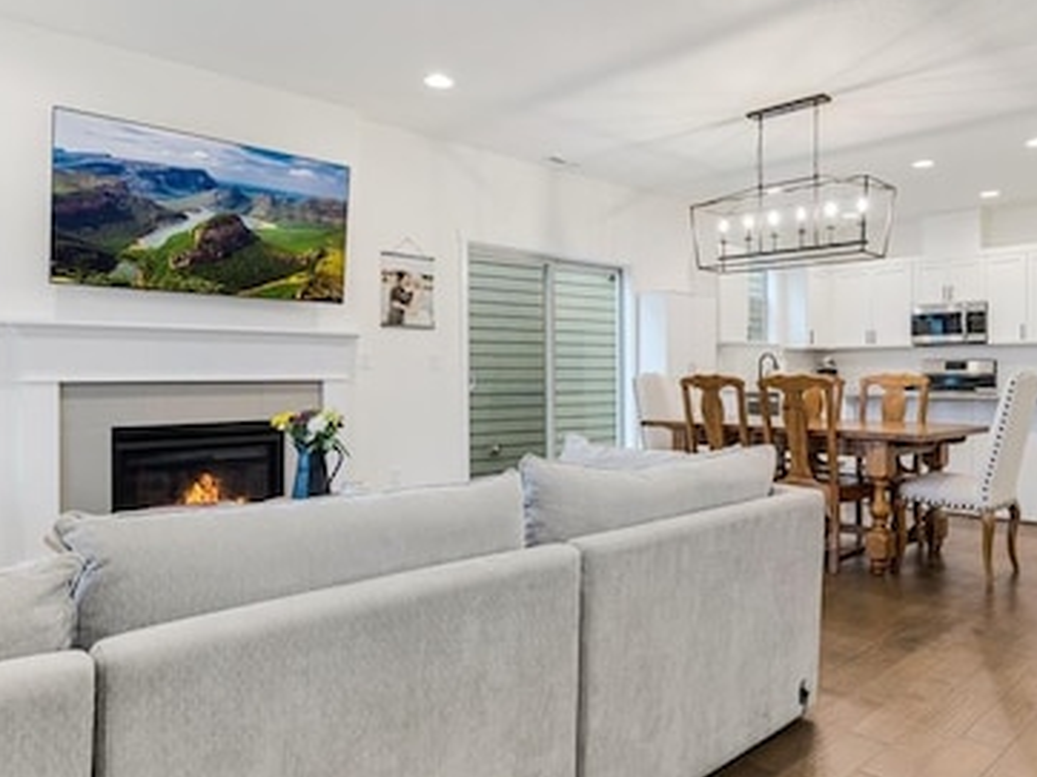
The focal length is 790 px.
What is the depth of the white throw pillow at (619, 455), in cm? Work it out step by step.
Endpoints: (565, 436), (684, 458)
Physical size ≈ 37.0 cm
Apparent size = √((684 − 565)² + (458 − 436)²) = 121 px
Depth = focal length × physical size / apparent size = 790 × 37.0 / 121 = 241.6 cm
